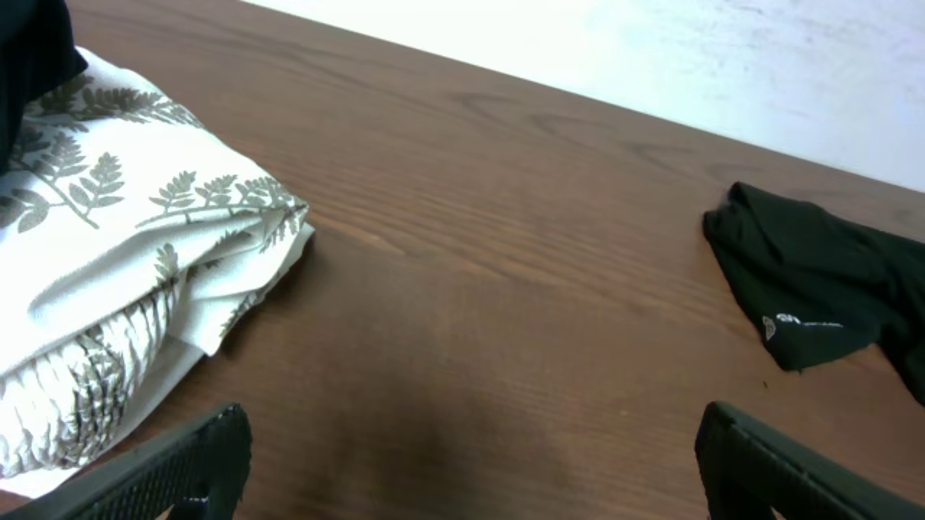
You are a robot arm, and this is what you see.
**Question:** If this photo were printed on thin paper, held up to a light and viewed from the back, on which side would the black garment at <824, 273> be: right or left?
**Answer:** left

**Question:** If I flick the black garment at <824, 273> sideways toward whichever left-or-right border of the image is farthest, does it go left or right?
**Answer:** left

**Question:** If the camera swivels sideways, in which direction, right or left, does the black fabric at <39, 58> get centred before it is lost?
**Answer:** left

